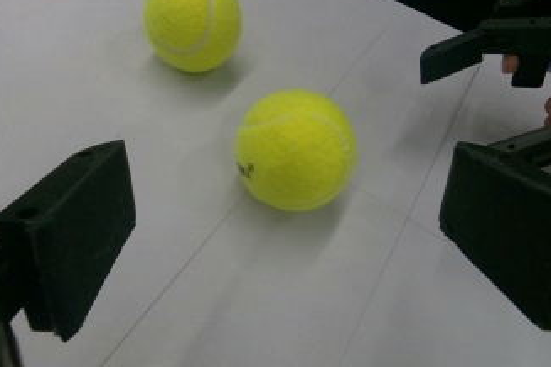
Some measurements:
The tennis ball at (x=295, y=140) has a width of 0.063 m.
